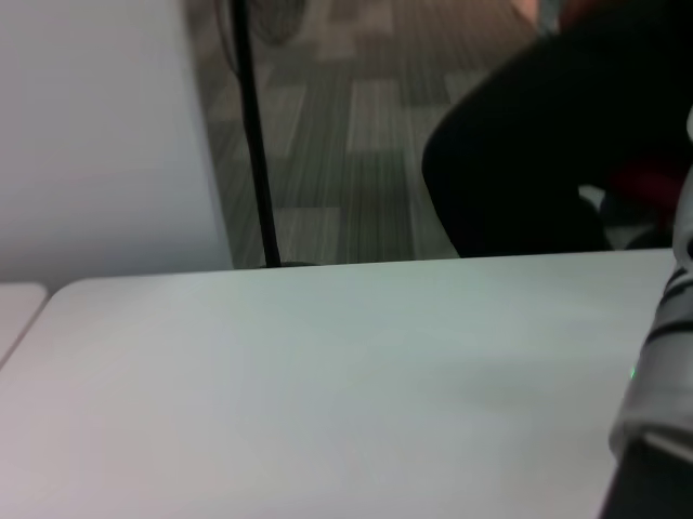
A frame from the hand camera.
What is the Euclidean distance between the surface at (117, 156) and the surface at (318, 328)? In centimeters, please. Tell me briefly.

A string stretched from the surface at (117, 156) to the surface at (318, 328) would measure 25.5 cm.

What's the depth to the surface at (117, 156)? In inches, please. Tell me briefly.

From where the picture was taken, the surface at (117, 156) is about 24.1 in away.

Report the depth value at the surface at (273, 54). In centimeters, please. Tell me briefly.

The surface at (273, 54) sits 362.5 cm from the camera.

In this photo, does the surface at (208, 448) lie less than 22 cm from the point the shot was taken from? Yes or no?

No

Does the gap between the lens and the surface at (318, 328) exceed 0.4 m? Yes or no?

Yes

